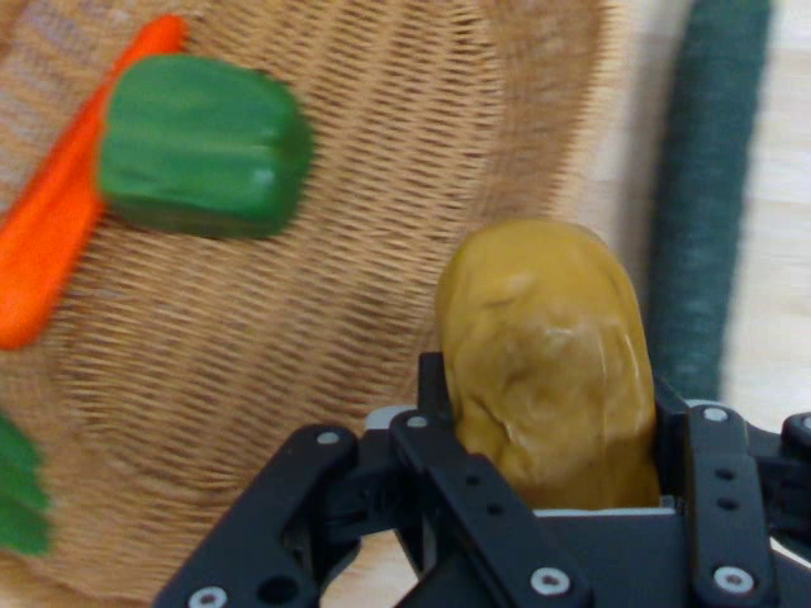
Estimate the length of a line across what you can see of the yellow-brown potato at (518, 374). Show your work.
Actual size ~ 4.3 cm
Edge pixels: (448, 387), (646, 351)
Apparent size = sqrt((646 - 448)**2 + (387 - 351)**2) = 201 px
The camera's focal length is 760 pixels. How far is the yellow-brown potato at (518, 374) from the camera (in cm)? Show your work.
Depth = focal length * actual size / apparent size = 760 * 4.3 / 201 = 16.3 cm
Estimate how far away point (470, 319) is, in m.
0.161
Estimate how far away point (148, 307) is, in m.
0.356
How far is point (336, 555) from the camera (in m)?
0.139
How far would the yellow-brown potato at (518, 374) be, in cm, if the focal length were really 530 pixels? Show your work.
Depth = focal length * actual size / apparent size = 530 * 4.3 / 201 = 11.3 cm
